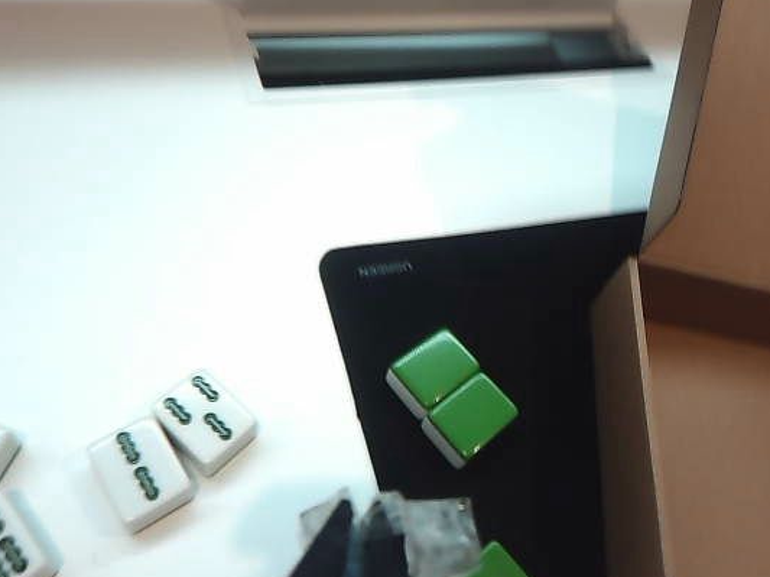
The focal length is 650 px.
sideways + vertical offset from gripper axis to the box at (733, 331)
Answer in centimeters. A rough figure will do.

22 cm to the right; 18 cm down

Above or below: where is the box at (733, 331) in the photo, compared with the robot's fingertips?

above

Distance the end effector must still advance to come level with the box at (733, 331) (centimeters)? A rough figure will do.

approximately 31 cm

